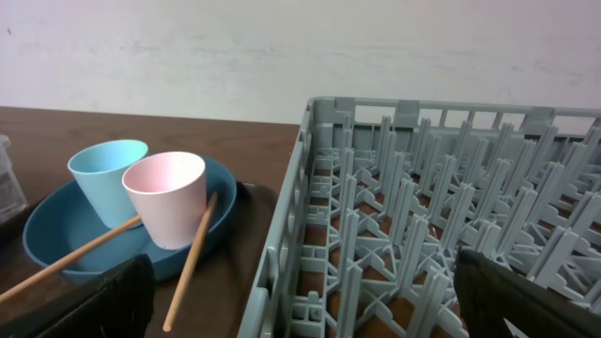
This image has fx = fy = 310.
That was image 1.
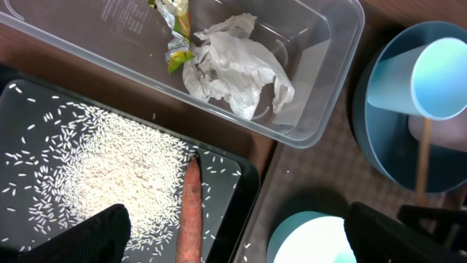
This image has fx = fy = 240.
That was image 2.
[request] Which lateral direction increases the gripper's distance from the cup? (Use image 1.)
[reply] right
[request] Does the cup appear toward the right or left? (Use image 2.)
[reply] right
